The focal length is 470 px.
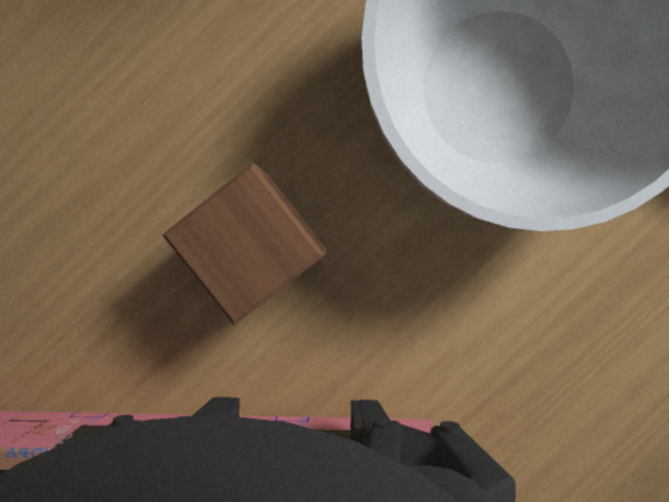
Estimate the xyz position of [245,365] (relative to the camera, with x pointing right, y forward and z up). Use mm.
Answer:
(-30, 156, -38)

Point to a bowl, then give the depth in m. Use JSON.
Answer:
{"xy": [524, 104], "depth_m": 0.147}

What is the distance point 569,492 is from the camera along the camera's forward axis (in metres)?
0.157

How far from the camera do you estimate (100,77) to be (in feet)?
0.497

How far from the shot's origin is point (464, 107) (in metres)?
0.147

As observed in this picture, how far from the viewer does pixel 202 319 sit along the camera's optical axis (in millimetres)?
155

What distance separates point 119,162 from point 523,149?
130 mm

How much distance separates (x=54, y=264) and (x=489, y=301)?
0.144 metres

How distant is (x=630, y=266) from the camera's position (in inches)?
6.03

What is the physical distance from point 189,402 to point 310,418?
0.041m

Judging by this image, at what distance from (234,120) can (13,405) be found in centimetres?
12.0

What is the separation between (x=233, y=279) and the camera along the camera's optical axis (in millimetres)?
123

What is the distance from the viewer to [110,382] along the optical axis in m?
0.156

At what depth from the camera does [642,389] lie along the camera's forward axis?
0.509 feet

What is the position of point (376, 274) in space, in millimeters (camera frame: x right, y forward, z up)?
(14, 154, -8)

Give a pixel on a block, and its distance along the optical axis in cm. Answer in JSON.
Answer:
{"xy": [245, 243], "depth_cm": 12.3}
